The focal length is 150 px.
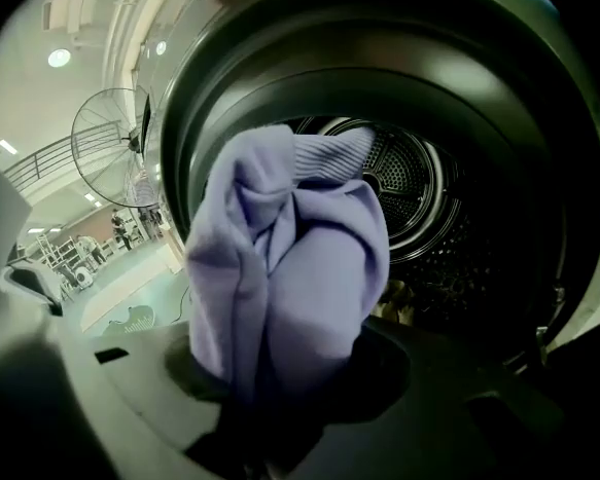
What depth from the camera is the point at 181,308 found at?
0.819m

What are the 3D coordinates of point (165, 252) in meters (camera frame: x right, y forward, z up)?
(-2.002, 1.826, -0.214)

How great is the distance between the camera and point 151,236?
10.057ft

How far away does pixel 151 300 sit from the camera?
36.15 inches

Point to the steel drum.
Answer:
(418, 182)

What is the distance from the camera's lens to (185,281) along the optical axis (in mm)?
1096

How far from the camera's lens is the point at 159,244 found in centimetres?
236.9

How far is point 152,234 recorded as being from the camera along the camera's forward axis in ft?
9.767

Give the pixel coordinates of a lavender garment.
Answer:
(288, 270)

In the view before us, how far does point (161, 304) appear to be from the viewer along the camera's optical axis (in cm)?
86.9

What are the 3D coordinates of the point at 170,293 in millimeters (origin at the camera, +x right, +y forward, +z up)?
(-1034, 977, -453)

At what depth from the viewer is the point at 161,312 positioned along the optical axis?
0.795 metres
